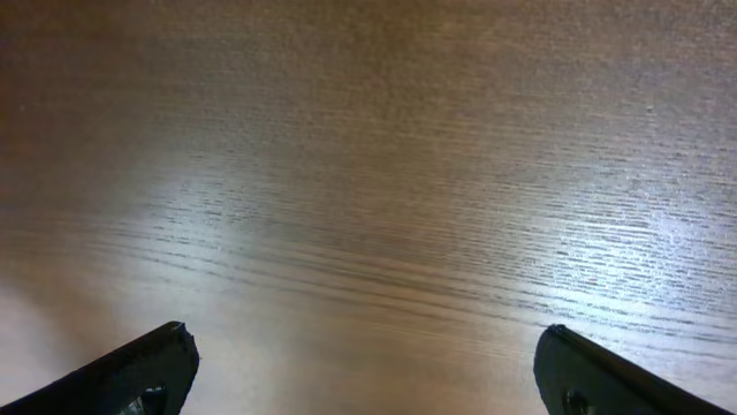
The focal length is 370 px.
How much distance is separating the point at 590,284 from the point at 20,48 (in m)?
0.295

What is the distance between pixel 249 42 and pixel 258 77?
0.047 ft

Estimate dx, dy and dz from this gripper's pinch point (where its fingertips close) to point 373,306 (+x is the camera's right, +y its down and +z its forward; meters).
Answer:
(0.005, 0.022, 0.119)

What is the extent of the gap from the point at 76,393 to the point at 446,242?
0.493ft

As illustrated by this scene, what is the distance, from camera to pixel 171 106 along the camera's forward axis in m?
0.177

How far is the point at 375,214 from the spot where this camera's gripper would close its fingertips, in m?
0.093

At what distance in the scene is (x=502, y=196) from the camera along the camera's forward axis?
0.163 m

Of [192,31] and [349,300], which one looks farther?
[349,300]

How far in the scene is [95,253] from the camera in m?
0.244

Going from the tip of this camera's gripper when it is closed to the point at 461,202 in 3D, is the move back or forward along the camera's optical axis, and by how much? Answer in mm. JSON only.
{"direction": "forward", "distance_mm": 75}

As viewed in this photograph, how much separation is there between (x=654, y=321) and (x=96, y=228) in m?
0.316

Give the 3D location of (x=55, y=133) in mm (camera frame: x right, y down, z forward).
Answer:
(-167, -39, 200)

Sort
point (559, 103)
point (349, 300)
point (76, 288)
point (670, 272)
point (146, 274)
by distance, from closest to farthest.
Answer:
point (559, 103) → point (670, 272) → point (349, 300) → point (146, 274) → point (76, 288)

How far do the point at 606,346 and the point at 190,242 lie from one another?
23.6 centimetres

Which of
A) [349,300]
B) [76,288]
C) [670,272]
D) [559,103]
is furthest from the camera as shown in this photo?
[76,288]

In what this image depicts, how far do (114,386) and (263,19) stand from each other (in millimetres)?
134

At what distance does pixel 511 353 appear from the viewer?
0.690 ft

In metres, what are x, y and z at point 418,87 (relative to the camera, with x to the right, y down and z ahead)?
(0.021, -0.047, 0.148)

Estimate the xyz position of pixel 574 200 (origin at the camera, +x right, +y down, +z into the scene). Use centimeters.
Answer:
(8.9, -0.3, 15.7)

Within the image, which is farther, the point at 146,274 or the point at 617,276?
the point at 146,274

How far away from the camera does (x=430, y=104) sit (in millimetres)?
150

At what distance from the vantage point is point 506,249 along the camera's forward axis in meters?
0.177

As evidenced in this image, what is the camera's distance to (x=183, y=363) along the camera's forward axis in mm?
91

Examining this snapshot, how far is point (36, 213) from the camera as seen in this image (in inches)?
9.33

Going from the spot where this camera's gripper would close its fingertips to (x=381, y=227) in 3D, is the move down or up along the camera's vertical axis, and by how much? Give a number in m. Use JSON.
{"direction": "up", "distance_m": 0.024}

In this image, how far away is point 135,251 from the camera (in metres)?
0.235

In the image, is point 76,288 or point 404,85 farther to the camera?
point 76,288
